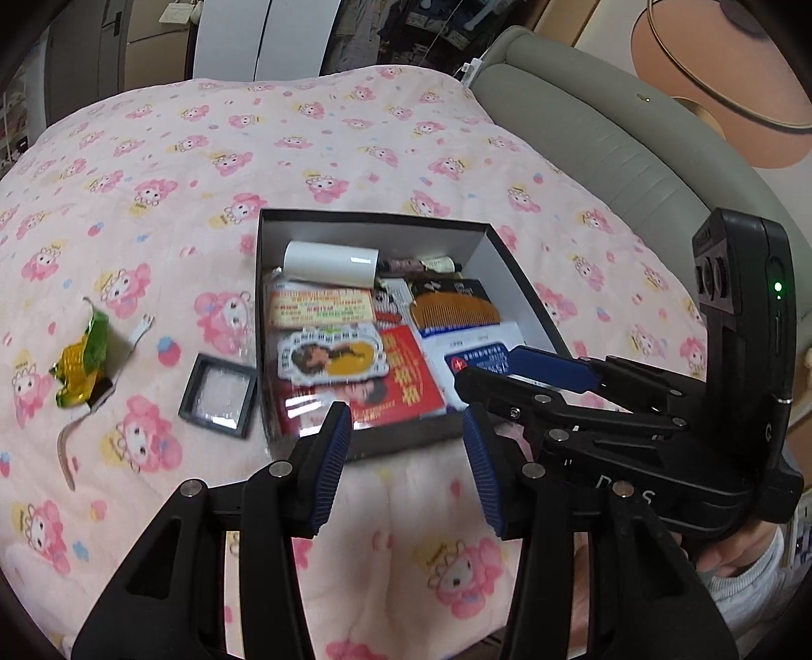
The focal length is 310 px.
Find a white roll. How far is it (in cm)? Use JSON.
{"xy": [330, 262], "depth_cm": 31.4}
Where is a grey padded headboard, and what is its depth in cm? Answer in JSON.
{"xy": [609, 153], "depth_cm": 64.2}
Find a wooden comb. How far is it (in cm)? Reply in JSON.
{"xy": [452, 312], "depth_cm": 35.9}
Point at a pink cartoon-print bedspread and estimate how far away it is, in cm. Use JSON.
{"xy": [203, 168], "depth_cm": 42.5}
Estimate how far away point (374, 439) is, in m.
0.226
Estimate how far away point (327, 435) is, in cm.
9.4
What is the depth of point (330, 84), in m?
0.756
